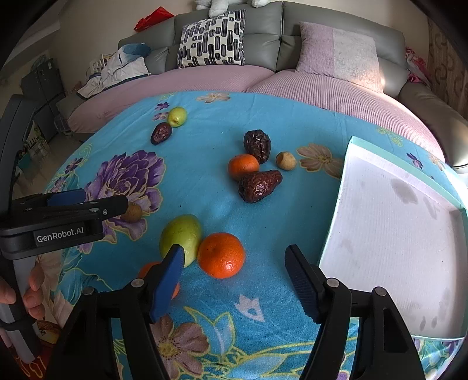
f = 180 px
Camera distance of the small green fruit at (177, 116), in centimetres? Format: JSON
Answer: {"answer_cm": 30.9}
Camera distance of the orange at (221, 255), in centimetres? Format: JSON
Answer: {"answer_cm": 13.2}
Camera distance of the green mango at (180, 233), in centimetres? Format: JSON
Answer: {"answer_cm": 14.3}
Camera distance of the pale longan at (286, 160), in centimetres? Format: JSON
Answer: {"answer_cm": 20.9}
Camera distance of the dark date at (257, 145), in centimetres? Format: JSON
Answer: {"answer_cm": 22.4}
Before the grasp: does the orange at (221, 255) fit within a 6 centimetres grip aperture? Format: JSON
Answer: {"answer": true}
